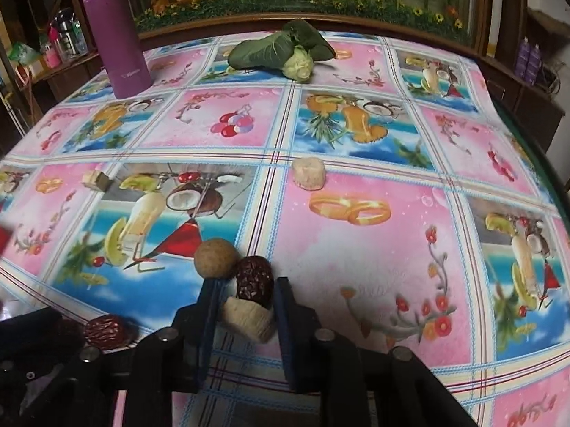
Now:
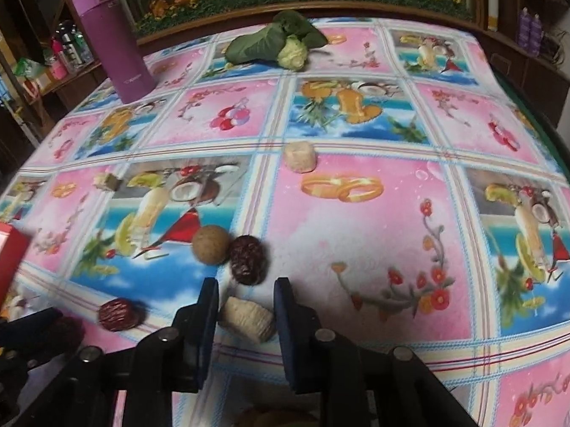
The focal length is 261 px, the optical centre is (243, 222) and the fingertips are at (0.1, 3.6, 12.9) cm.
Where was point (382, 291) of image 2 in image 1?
[389, 317]
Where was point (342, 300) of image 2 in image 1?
[351, 326]
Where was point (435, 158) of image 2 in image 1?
[439, 184]
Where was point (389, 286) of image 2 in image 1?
[396, 312]
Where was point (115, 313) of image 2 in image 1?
[106, 331]
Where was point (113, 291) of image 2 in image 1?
[101, 303]
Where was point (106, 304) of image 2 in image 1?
[95, 320]
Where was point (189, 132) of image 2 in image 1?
[188, 135]
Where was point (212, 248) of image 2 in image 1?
[217, 262]
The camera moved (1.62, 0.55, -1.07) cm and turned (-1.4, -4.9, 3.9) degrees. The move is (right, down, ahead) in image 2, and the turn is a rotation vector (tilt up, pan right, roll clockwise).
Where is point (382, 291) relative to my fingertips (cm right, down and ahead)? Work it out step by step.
Match in image 1: (389, 317)
Lens distortion: too large to triangulate
Estimated depth ~ 11.6 cm
Right of the camera ~ 7.0 cm
Down from the camera ~ 3.5 cm
Offset = (right, down, depth) - fingertips = (7.0, 3.5, 11.6) - (0.1, 3.6, 12.9) = (6.9, -0.1, -1.3) cm
Between the fingers? no
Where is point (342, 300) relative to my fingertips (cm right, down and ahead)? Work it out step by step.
Match in image 1: (351, 326)
Lens distortion: too large to triangulate
Estimated depth ~ 11.9 cm
Right of the camera ~ 4.9 cm
Down from the camera ~ 3.9 cm
Offset = (right, down, depth) - fingertips = (4.9, 3.9, 11.9) - (0.1, 3.6, 12.9) = (4.8, 0.3, -1.0) cm
Between the fingers? maybe
